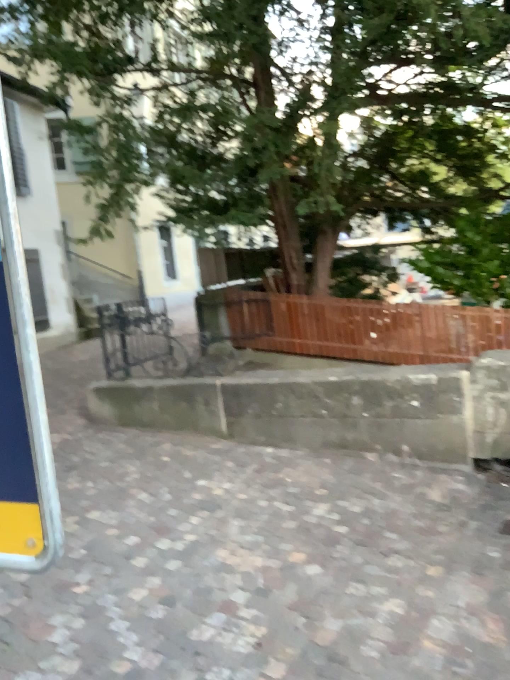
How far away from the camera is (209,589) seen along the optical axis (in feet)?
9.35

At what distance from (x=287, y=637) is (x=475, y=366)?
8.09 feet

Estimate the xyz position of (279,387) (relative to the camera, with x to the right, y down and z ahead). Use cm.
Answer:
(21, 47, 489)

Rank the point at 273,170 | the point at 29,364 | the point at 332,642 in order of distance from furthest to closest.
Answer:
1. the point at 273,170
2. the point at 332,642
3. the point at 29,364

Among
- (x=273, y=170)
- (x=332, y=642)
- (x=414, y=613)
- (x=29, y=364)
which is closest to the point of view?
(x=29, y=364)

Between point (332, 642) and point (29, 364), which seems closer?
point (29, 364)

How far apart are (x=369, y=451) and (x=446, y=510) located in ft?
3.40

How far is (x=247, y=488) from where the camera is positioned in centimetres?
417

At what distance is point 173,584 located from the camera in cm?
293

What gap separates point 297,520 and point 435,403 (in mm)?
1434

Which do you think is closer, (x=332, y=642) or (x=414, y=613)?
(x=332, y=642)

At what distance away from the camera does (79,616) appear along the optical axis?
8.92 feet

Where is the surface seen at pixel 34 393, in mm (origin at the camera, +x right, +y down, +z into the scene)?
(-353, 98, 922)

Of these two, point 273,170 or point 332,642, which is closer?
point 332,642

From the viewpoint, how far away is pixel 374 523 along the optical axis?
3471 millimetres

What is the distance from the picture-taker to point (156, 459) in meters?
4.92

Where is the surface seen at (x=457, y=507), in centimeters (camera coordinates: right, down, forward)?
(128, 111, 362)

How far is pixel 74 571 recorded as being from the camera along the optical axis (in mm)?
3199

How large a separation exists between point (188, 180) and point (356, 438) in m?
2.54

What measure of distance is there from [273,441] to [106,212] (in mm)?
2389

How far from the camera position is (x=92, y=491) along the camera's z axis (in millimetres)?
4312

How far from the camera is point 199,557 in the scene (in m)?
3.19

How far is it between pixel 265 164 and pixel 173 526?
2.86 m
